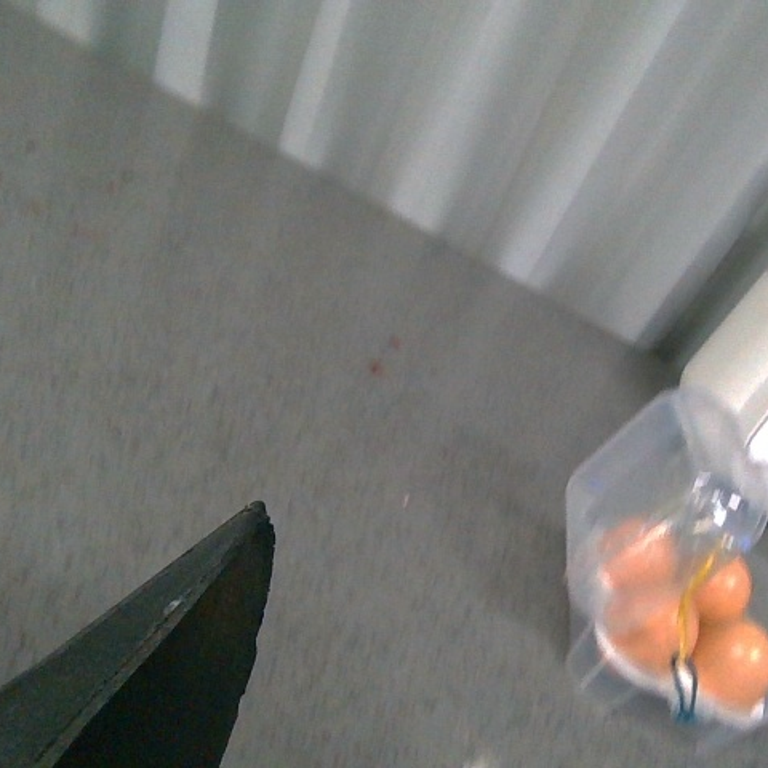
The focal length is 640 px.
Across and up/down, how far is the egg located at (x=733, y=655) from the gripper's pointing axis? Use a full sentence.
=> The in-plane displacement from the gripper axis to the egg located at (x=733, y=655) amounts to 10.9 cm to the right and 17.7 cm down.
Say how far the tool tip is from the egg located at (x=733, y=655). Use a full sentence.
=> From the end effector fingertips to the egg located at (x=733, y=655) it is 23.6 cm.
